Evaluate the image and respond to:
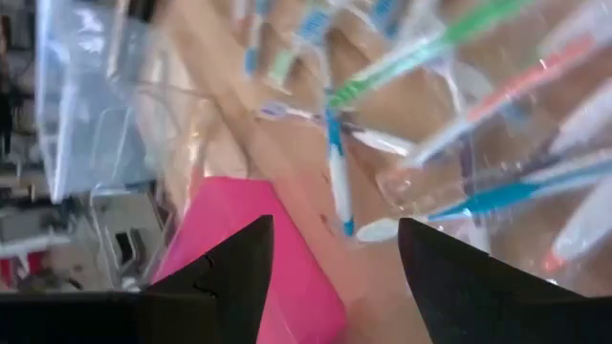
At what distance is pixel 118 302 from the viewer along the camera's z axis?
0.036 metres

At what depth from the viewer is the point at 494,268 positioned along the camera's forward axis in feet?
0.224

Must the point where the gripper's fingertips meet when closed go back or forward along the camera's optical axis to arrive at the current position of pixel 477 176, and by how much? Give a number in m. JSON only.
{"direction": "forward", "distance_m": 0.079}

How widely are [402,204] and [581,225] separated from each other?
100mm

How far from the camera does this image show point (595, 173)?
149mm

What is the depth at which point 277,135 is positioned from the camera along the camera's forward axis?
12.46 inches

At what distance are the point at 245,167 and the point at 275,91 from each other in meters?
0.097

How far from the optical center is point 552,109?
159mm

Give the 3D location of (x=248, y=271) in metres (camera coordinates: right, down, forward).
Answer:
(-0.015, 0.024, 0.077)

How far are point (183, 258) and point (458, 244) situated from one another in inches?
14.53

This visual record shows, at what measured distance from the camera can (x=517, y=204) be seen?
0.174 m

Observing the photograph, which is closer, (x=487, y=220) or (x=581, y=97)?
(x=581, y=97)

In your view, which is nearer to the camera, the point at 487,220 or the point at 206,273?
the point at 206,273

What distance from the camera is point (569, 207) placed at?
0.522 feet

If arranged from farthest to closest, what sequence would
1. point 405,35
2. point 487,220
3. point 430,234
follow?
point 405,35
point 487,220
point 430,234

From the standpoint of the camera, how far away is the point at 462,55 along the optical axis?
0.186 m

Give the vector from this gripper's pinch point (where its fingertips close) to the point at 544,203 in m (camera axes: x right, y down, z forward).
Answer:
(0.118, -0.004, 0.056)

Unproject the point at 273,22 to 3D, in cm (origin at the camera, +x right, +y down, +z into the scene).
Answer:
(-3.6, -15.3, 30.9)

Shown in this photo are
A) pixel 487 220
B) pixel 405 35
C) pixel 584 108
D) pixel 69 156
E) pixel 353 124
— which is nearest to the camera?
pixel 584 108

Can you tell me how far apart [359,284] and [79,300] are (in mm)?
247

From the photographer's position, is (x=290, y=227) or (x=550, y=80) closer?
(x=550, y=80)

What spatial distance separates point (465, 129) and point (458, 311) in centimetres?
14.5

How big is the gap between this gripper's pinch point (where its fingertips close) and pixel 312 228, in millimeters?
186

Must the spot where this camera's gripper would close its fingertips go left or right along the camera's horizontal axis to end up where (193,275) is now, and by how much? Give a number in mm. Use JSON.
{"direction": "left", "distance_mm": 34}

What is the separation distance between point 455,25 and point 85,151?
0.504 m

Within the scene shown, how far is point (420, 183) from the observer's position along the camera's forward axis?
215 mm

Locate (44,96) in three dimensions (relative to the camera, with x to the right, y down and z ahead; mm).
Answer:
(-422, -125, 490)
